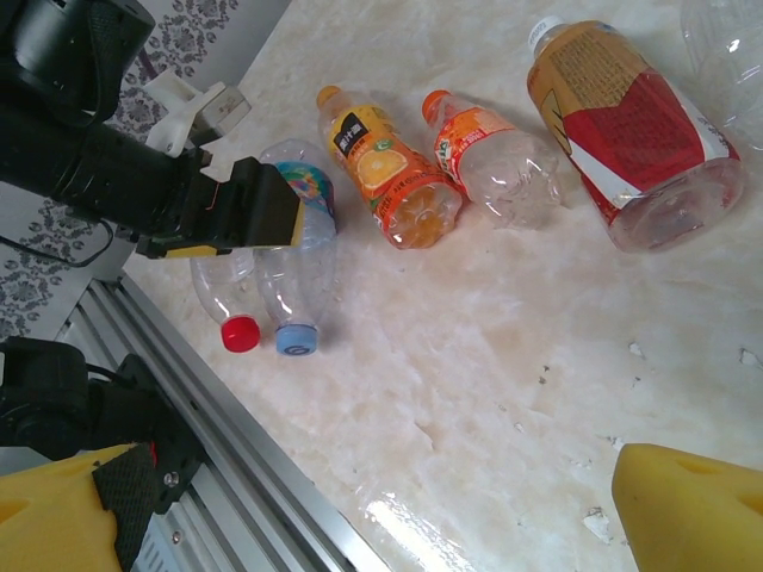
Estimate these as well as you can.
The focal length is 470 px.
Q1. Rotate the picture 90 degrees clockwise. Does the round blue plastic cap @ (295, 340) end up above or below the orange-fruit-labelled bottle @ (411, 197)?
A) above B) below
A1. A

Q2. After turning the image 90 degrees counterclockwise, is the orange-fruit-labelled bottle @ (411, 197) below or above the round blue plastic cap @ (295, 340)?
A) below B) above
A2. B

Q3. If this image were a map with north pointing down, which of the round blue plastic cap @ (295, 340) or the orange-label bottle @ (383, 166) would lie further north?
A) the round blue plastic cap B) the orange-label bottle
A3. A

